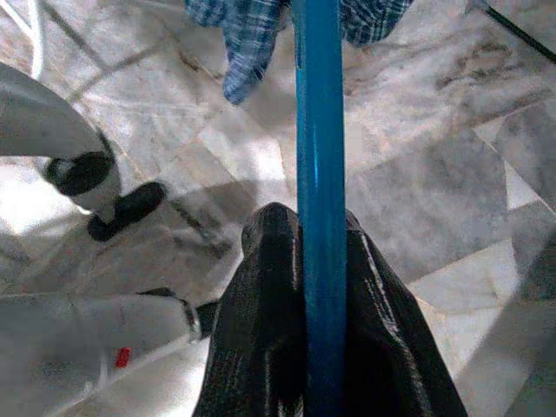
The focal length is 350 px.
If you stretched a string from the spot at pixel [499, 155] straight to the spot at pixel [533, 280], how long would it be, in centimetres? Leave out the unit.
31.8
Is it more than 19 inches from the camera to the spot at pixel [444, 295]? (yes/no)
Yes.
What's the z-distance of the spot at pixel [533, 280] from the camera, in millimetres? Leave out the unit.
819
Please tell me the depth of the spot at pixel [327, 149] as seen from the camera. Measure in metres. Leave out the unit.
0.062
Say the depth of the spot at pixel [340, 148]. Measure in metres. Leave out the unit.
0.063
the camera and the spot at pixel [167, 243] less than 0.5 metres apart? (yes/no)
No.
